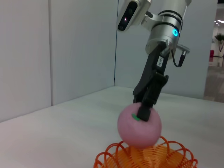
Would you say the spot at pixel (174,82) or the basket at (147,155) is farther from the camera? Answer: the spot at pixel (174,82)
how far between the basket at (147,155) and the spot at pixel (97,30)
Answer in metres. Answer: approximately 0.550 meters
Next, the distance between the spot at pixel (106,123) and the spot at pixel (35,69). Answer in metres. Answer: approximately 0.241 meters
So how far away from us is the spot at pixel (22,119) in this picture, in metres? Answer: approximately 0.548 meters
Let me check the distance from the spot at pixel (168,130) to the spot at pixel (22,119). Answer in metres. Answer: approximately 0.365 meters
